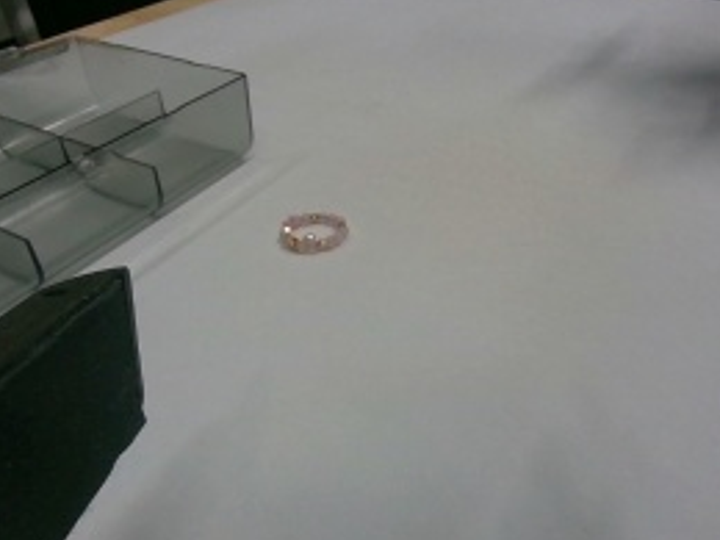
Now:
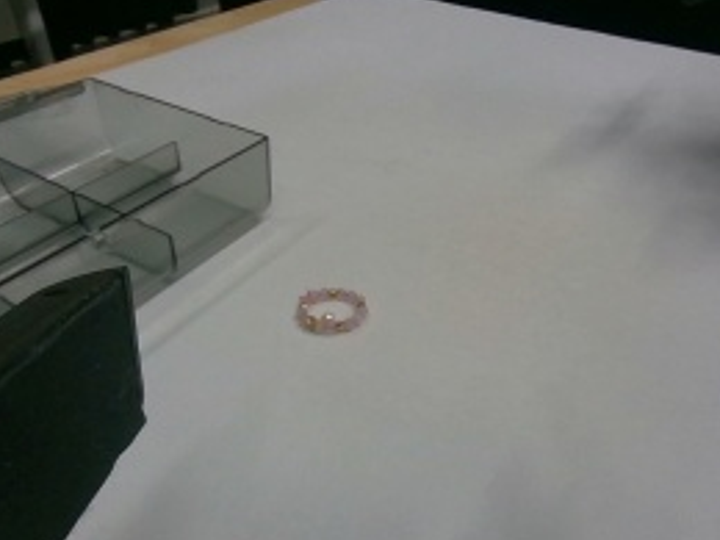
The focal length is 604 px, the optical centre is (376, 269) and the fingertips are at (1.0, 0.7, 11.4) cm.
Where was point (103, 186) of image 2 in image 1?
[90, 130]
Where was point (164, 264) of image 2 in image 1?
[151, 200]
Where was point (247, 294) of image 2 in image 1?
[232, 224]
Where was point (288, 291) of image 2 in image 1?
[271, 218]
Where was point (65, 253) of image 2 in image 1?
[53, 188]
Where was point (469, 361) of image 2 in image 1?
[448, 269]
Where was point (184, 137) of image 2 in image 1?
[165, 84]
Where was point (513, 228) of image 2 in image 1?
[491, 155]
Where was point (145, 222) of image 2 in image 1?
[129, 157]
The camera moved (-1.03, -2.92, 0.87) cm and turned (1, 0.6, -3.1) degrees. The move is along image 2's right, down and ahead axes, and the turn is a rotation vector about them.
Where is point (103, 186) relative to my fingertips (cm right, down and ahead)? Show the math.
Same point in image 1: (90, 130)
Lens distortion: small
Without the rotation = (90, 130) rotated by (-1, -0.6, 3.1) degrees = (91, 125)
Shift in y = 125 − 186 = -61 px
Pixels from centre = 125 − 269 = -144 px
Depth = (focal length × move down − pixels from centre × move ahead) / shift = (604 × (-2.92) − (-144) × 0.87) / (-61) = (-1763.68 − (-125.28)) / (-61) = -1638.4 / (-61) = 26.9 cm
Right of the camera = (x − centre x) × depth / focal length = (103 − 376) × 26.9 / 604 = -12.2 cm
Down from the camera = (y − centre y) × depth / focal length = (186 − 269) × 26.9 / 604 = -3.7 cm
Offset = (right, down, depth) − fingertips = (-12.2, -3.7, 26.9) − (1.0, 0.7, 11.4) = (-13.2, -4.4, 15.5) cm
Between the fingers? no
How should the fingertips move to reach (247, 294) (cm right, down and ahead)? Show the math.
Same point in image 1: (232, 224)
Lens distortion: small
Without the rotation = (232, 224) rotated by (-1, -0.6, 3.1) degrees = (228, 227)
Shift in y = 227 − 294 = -67 px
Pixels from centre = 227 − 269 = -42 px
Depth = (focal length × move down − pixels from centre × move ahead) / shift = (604 × (-2.92) − (-42) × 0.87) / (-67) = (-1763.68 − (-36.54)) / (-67) = -1727.14 / (-67) = 25.8 cm
Right of the camera = (x − centre x) × depth / focal length = (247 − 376) × 25.8 / 604 = -5.5 cm
Down from the camera = (y − centre y) × depth / focal length = (294 − 269) × 25.8 / 604 = 1.1 cm
Offset = (right, down, depth) − fingertips = (-5.5, 1.1, 25.8) − (1.0, 0.7, 11.4) = (-6.5, 0.4, 14.4) cm
Between the fingers? no
